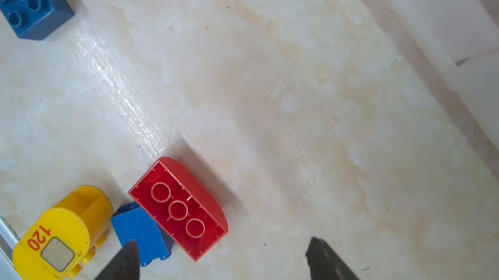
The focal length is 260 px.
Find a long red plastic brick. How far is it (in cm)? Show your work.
Location: (167, 192)
Edges: (147, 171), (216, 242)
Size in the image = sqrt((216 - 147)^2 + (242 - 171)^2) = 99 px
True size ≈ 6.4 cm
Depth = focal length * true size / size in the image = 260 * 6.4 / 99 = 16.8 cm
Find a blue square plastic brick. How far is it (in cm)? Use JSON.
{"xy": [31, 1], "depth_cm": 15.9}
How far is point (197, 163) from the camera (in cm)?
19.0
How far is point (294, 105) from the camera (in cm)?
17.7
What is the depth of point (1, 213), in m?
0.207
